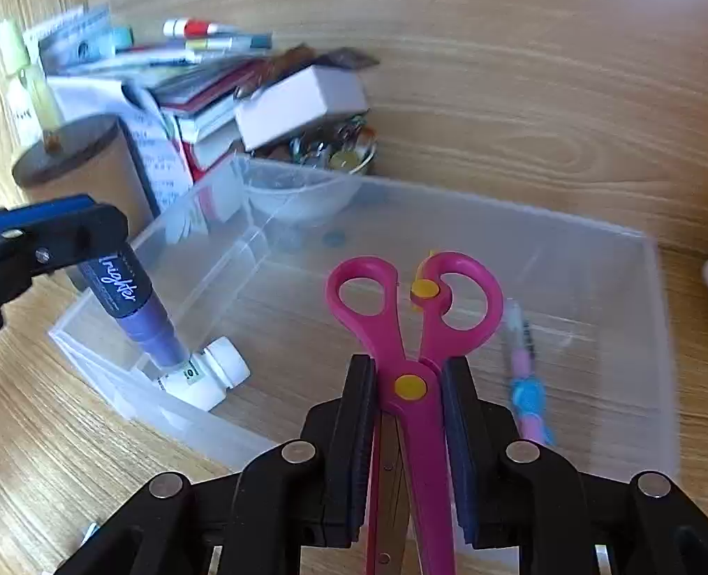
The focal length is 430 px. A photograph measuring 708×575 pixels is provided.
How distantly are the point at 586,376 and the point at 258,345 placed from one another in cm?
19.1

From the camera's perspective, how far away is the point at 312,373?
0.237 meters

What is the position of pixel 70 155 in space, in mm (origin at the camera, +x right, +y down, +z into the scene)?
(-181, -78, 220)

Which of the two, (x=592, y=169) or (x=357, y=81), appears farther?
(x=357, y=81)

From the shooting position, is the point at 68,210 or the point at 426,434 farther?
the point at 68,210

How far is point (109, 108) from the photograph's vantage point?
0.257 metres

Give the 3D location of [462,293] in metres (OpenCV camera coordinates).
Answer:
(0.066, 0.004, 0.257)

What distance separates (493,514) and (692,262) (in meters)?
0.320

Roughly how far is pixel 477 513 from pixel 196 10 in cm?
42.2

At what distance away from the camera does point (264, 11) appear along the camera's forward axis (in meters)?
0.297

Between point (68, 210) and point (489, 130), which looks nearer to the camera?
point (68, 210)

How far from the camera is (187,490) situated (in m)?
0.070

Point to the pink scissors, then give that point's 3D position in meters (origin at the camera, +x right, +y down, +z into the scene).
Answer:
(413, 408), at (0.015, 0.032, 0.111)

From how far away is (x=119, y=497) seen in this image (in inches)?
7.34

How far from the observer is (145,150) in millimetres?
293

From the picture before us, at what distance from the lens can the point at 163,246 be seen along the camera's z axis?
22.2 centimetres

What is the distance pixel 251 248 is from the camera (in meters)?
0.296

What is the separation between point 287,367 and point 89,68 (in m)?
0.281

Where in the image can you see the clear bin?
[622, 261]
